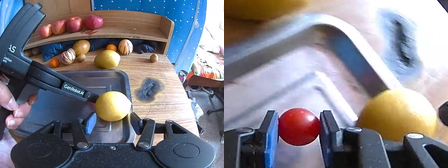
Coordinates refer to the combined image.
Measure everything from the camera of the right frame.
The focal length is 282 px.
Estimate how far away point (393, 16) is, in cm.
27.6
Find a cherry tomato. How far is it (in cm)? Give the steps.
Location: (298, 127)
Endpoints: (299, 107), (299, 146)
Size in pixels = 146 - 107 = 39 px
Actual size ≈ 2.0 cm
Distance = focal length × actual size / size in pixels = 282 × 2.0 / 39 = 14.5 cm
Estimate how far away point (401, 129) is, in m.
0.16
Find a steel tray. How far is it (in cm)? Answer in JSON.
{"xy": [236, 49], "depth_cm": 18.7}
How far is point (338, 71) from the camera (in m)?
0.22
